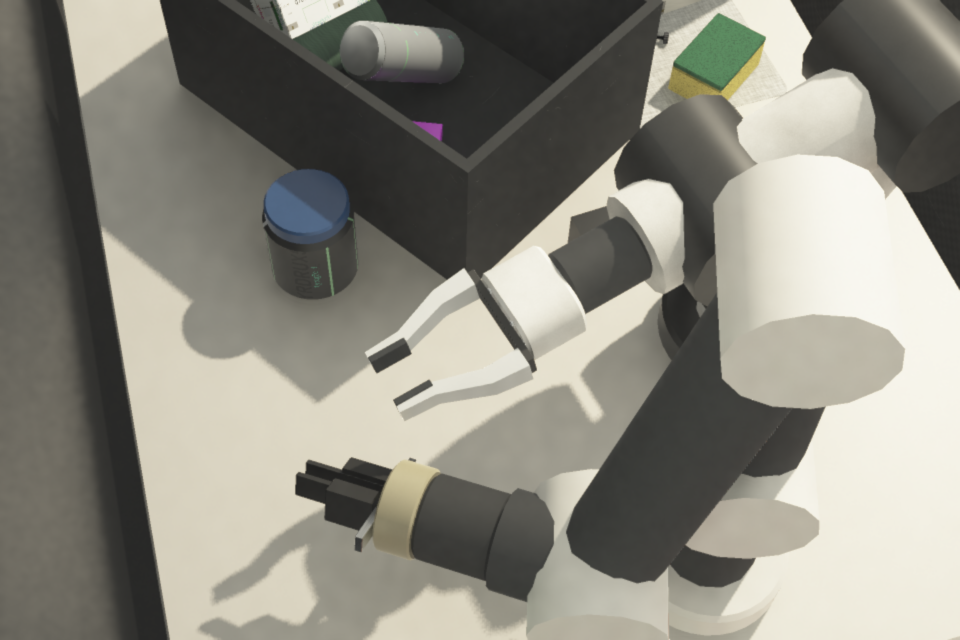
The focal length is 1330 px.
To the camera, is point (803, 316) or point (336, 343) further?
point (336, 343)

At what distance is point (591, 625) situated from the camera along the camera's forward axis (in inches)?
34.22

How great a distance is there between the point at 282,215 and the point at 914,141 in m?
0.508

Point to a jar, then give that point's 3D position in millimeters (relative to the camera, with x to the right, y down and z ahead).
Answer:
(310,234), at (-141, -71, 1106)

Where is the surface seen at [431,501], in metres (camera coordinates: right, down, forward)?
(-0.034, 0.126, 0.922)

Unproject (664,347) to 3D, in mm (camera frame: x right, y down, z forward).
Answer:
(162, 24, 1160)

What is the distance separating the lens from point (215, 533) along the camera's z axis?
1062 millimetres

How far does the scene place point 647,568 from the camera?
859mm

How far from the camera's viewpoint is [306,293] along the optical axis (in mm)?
1172

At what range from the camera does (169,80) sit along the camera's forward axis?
1327 mm

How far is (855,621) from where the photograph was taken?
1033mm

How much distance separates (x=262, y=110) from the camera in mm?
1233

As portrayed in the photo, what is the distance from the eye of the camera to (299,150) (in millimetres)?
1235

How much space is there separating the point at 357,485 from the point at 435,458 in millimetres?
161

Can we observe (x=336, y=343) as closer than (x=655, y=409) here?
No

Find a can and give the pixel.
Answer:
[401,53]

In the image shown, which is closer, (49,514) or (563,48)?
(49,514)

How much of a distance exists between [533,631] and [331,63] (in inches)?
24.72

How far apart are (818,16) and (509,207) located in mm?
934
